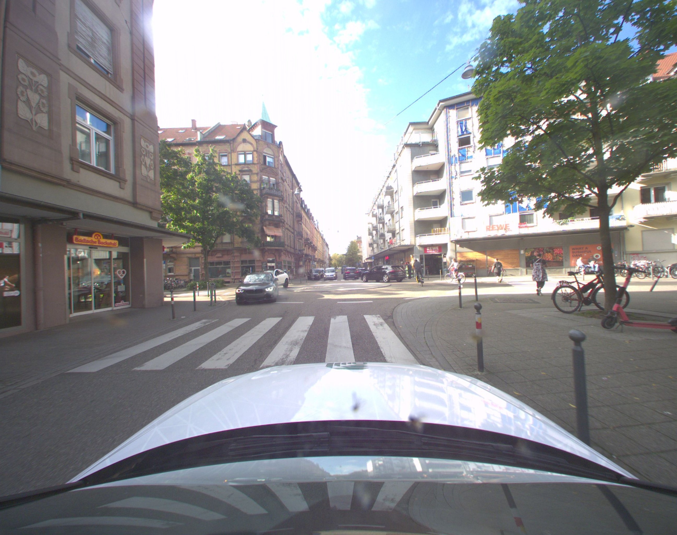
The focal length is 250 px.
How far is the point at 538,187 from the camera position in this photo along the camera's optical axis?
5.77m

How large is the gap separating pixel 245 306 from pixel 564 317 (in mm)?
10433

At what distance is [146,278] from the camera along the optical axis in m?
10.5

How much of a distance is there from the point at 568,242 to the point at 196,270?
40.3m

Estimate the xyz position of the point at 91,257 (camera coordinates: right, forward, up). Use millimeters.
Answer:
(-8862, 8927, 304)

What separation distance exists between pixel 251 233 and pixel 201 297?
42.2ft

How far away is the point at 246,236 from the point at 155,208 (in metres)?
16.8

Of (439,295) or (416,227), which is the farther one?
(416,227)

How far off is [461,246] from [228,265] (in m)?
31.5

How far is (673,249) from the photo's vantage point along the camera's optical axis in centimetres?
1914

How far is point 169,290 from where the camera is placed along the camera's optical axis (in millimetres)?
8087

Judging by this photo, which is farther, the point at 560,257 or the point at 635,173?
the point at 560,257

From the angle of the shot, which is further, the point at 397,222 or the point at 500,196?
the point at 397,222

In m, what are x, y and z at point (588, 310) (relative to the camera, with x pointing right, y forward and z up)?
(5.80, 6.00, -1.05)

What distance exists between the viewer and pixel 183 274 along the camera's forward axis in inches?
1299

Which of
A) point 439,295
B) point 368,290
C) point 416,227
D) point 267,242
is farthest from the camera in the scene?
point 267,242

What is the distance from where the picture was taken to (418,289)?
15.2m

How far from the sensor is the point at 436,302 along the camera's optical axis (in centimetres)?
976

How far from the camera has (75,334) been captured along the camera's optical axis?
6.22m

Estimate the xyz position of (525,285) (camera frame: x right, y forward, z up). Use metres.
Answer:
(10.53, 14.68, -1.11)

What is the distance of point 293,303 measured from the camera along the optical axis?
10746 mm

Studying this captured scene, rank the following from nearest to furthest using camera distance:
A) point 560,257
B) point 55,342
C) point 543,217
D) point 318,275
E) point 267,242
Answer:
point 55,342 → point 543,217 → point 560,257 → point 267,242 → point 318,275

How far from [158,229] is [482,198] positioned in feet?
36.1
